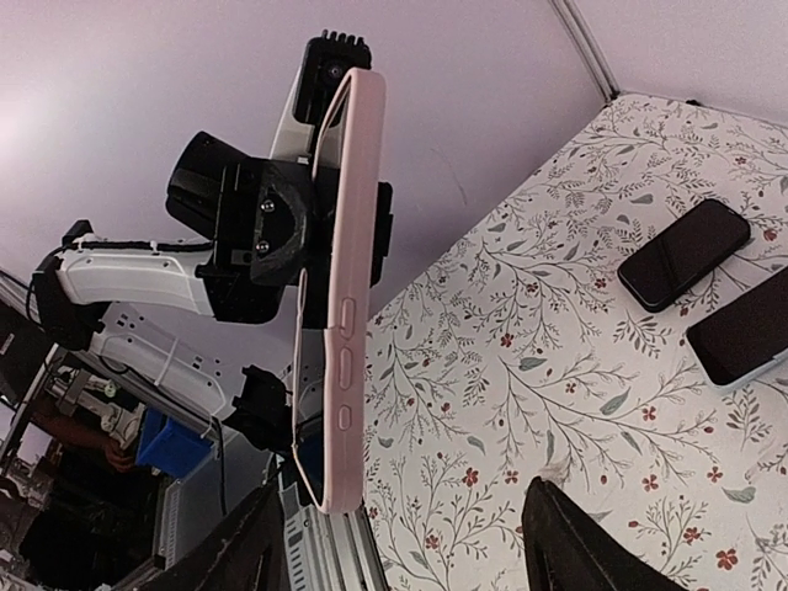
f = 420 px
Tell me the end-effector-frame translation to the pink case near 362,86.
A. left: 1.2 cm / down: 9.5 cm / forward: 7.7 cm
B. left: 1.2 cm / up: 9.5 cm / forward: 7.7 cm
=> B.
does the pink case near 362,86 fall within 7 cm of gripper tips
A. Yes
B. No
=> B.
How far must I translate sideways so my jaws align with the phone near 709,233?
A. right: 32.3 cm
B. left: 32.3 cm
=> A.
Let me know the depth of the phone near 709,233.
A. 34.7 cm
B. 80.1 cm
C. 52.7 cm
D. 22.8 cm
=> A.
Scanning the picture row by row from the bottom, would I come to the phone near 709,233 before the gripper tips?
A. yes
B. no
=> B.
